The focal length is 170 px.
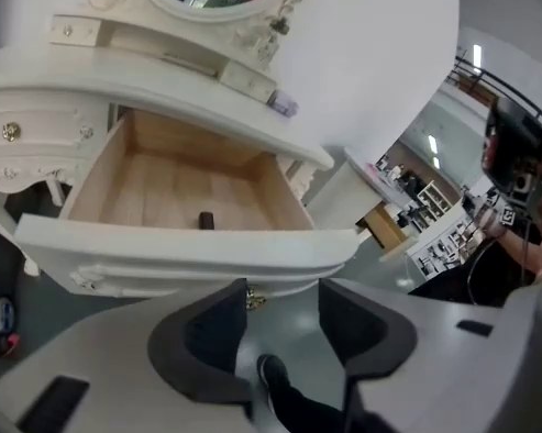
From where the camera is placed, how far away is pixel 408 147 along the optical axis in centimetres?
451.1

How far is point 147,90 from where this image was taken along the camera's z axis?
0.17m

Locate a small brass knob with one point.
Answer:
(253, 299)

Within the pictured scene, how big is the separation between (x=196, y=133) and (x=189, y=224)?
0.19 meters

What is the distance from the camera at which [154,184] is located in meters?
0.25

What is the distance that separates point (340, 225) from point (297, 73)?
845mm

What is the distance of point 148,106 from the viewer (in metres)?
0.18

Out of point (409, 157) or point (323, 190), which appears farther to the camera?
point (409, 157)

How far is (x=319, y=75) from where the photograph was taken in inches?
22.36

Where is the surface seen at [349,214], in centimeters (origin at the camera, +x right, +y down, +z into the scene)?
(44.7, -0.4, 89.1)

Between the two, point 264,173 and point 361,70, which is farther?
point 361,70

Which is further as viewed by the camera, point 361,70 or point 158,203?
point 361,70

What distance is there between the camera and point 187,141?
302 mm

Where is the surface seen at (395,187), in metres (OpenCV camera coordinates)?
(0.885, -0.194, 0.987)

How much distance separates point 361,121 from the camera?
0.88 meters

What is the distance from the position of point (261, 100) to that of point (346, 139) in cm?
75.2

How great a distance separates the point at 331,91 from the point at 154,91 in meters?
0.80

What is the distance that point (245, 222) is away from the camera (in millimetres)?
314
